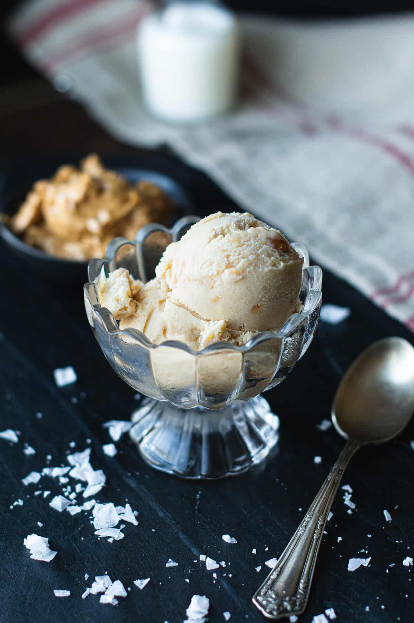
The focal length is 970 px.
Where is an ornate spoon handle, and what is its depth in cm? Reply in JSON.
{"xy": [301, 551], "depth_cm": 38.2}
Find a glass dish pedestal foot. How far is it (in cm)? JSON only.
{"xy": [204, 437], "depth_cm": 43.2}
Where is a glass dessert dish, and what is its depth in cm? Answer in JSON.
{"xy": [203, 381], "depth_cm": 38.1}
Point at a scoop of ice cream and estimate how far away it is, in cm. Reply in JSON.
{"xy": [212, 285], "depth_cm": 39.2}
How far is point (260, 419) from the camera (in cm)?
44.3
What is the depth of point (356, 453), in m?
0.433
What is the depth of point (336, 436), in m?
0.439
